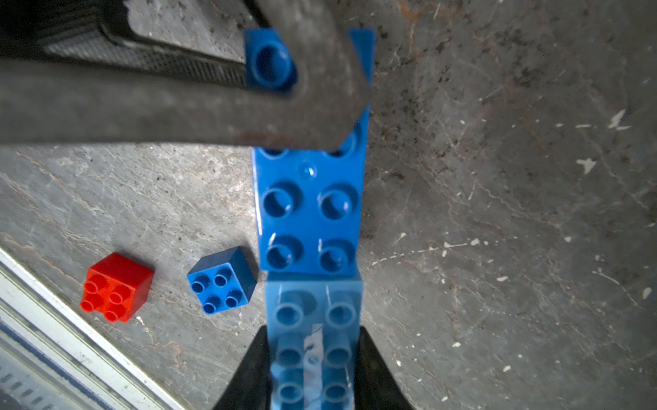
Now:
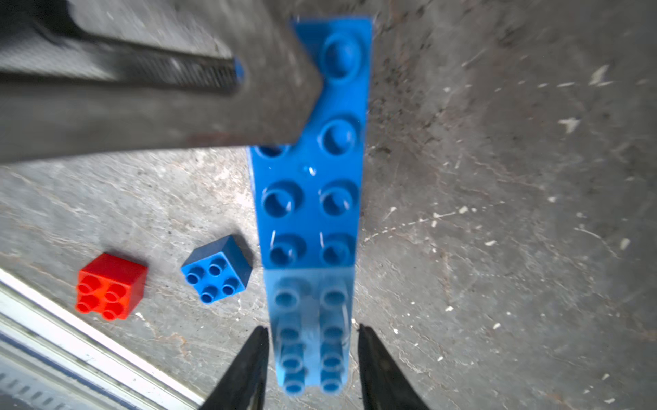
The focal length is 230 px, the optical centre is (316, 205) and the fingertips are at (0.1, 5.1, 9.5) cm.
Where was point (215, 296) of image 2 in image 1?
[217, 307]
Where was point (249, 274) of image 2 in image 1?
[253, 288]
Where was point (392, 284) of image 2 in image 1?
[397, 312]
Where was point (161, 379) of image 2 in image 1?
[153, 389]
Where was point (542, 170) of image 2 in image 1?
[558, 209]
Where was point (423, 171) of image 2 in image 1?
[436, 199]
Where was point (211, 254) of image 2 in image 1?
[218, 264]
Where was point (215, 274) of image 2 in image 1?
[220, 285]
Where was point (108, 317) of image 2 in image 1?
[110, 318]
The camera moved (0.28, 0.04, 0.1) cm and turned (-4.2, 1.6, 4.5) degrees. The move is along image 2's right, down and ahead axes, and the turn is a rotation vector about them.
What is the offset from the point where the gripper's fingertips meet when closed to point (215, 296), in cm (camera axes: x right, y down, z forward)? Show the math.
In image 1: (217, 307)
Lens distortion: small
Without the rotation = (217, 307) rotated by (4.2, -1.6, -4.5) degrees = (220, 296)
Parallax in x = 220 - 215 = 5 px, too small to triangulate
Depth ≈ 15.3 cm
Right of the camera ≈ -6.8 cm
Down from the camera ≈ 5.6 cm
From the fingertips = (right, down, depth) - fingertips = (-6.8, 5.6, 15.3) - (0.1, 5.1, 9.5) = (-6.9, 0.5, 5.8) cm
Between the fingers? no
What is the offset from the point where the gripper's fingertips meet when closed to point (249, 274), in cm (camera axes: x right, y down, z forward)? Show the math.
In image 1: (253, 288)
Lens distortion: small
Without the rotation = (253, 288) rotated by (4.2, -1.6, -4.5) degrees = (254, 275)
Parallax in x = 254 - 249 = 5 px, too small to triangulate
Depth ≈ 16.6 cm
Right of the camera ≈ -4.8 cm
Down from the camera ≈ 4.7 cm
From the fingertips = (right, down, depth) - fingertips = (-4.8, 4.7, 16.6) - (0.1, 5.1, 9.5) = (-4.9, -0.4, 7.1) cm
Between the fingers? no
